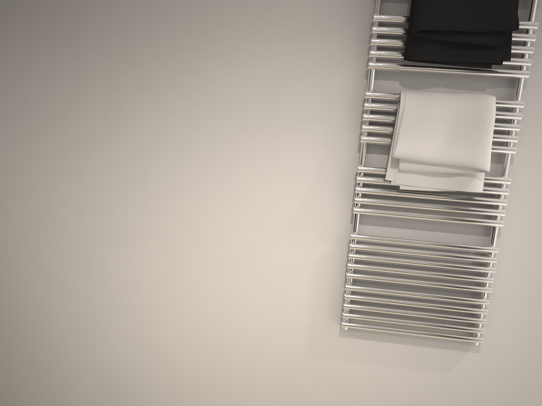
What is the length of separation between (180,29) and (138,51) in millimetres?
159

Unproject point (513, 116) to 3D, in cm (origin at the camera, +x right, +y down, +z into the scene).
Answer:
(73, -22, 142)

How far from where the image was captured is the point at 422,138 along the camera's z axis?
1408 mm

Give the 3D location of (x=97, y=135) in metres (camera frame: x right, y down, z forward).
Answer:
(-0.60, -0.18, 1.63)

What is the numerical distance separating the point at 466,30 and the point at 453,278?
0.78m

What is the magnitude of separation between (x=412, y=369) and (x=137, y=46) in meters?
1.47

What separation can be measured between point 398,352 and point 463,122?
2.74 feet

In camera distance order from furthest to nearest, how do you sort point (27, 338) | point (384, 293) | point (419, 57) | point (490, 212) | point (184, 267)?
point (27, 338), point (184, 267), point (384, 293), point (490, 212), point (419, 57)

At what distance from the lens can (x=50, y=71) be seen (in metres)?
1.61

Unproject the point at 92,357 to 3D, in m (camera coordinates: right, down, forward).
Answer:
(-0.69, 0.66, 1.82)

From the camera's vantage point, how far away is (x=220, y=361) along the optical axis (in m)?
1.76

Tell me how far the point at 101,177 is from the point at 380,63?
1.02 meters

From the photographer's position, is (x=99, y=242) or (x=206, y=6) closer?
(x=206, y=6)

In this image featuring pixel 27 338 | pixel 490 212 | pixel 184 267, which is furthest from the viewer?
pixel 27 338

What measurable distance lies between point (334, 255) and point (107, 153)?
34.1 inches

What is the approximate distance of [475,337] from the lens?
1580mm

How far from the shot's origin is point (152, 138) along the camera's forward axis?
1.61m

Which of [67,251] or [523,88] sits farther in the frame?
[67,251]

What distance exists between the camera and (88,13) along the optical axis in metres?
1.55

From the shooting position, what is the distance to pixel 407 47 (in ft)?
4.51

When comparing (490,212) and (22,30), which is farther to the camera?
(22,30)

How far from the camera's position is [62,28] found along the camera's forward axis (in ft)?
5.16

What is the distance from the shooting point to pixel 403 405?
5.58 feet
